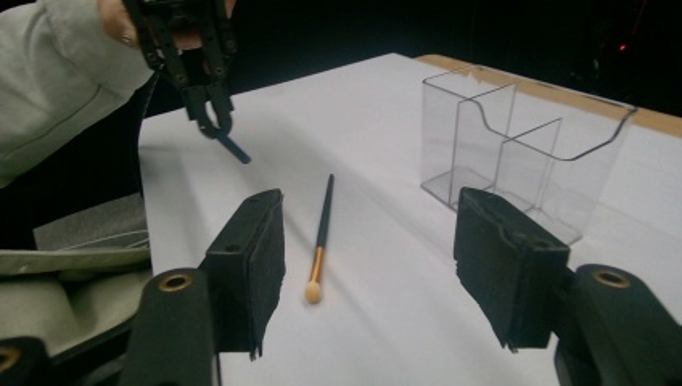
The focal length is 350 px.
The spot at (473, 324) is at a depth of 0.214 meters.
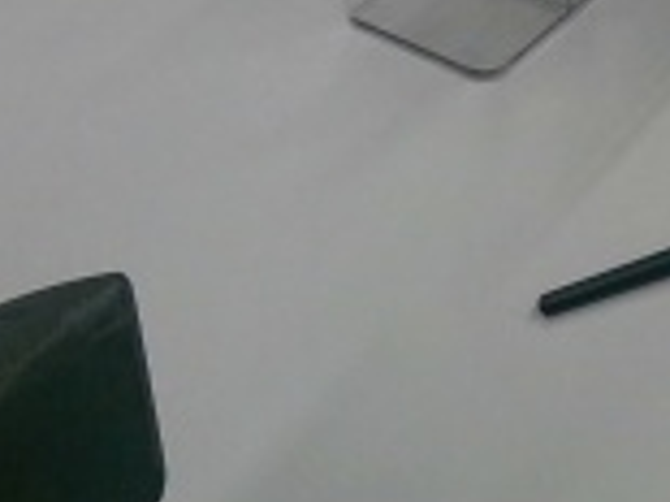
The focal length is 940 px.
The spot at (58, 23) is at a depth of 0.335 meters.
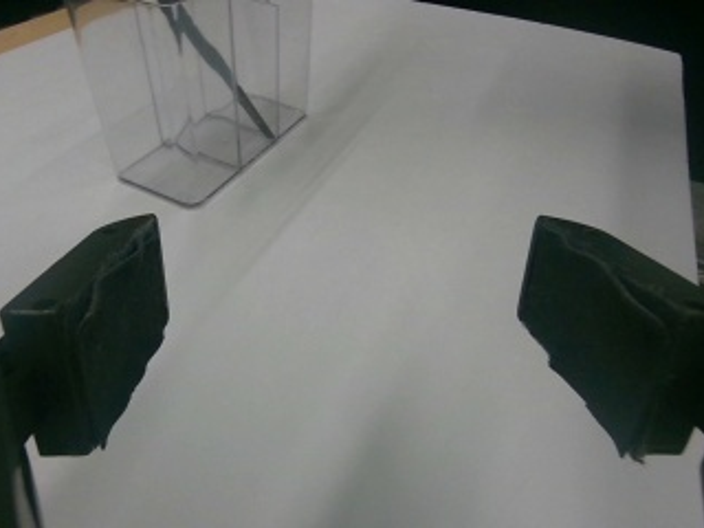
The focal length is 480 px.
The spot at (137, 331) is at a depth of 0.088 meters.
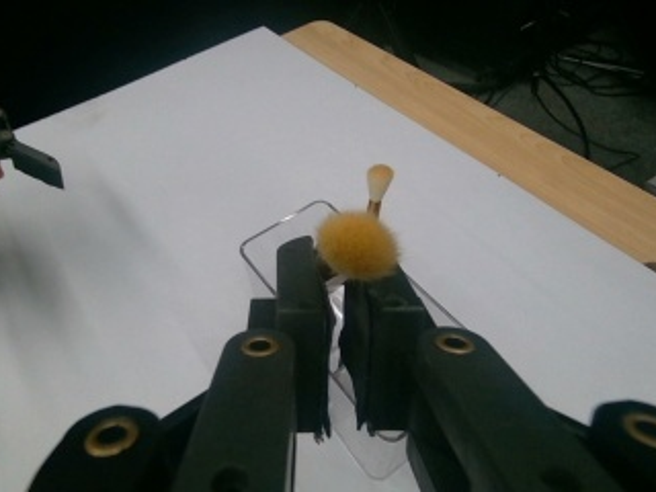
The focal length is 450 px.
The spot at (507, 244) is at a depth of 0.373 meters.
